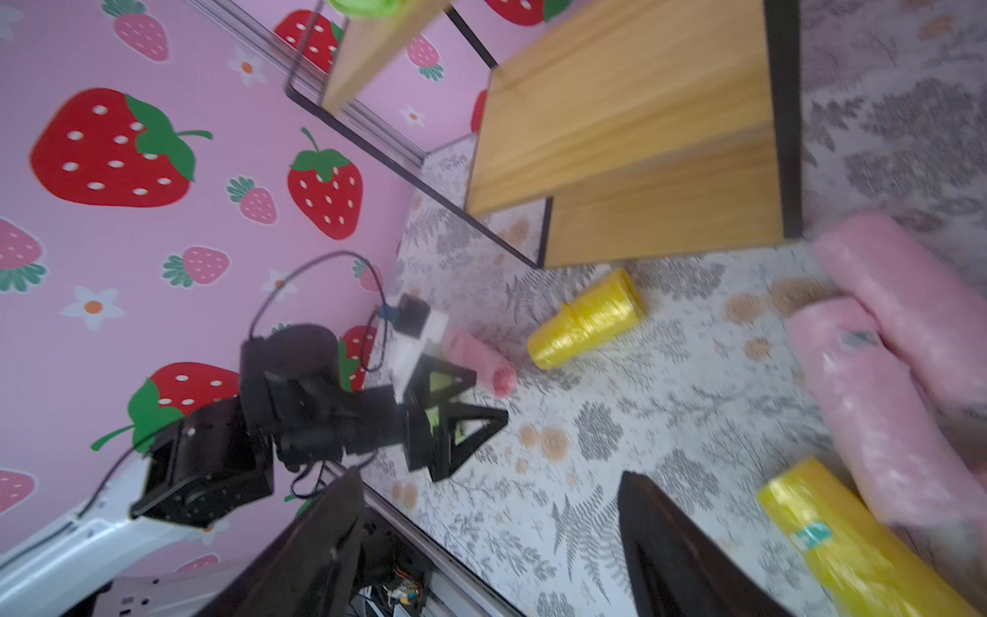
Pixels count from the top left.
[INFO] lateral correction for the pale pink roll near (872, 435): right
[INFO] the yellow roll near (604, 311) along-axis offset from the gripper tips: 29 cm
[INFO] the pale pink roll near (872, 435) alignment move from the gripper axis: 26 cm right; 9 cm down
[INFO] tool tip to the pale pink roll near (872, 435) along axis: 11 cm
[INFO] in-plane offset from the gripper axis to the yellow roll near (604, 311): 13 cm right; 10 cm down
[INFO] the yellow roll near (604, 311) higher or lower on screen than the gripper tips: higher
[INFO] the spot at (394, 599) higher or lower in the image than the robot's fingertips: lower
